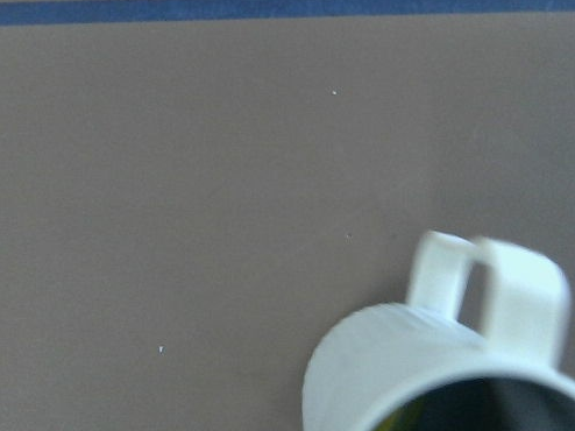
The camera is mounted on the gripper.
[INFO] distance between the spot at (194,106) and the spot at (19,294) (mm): 109
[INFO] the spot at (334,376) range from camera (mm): 218
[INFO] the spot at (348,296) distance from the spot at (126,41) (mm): 143
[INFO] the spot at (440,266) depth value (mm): 229
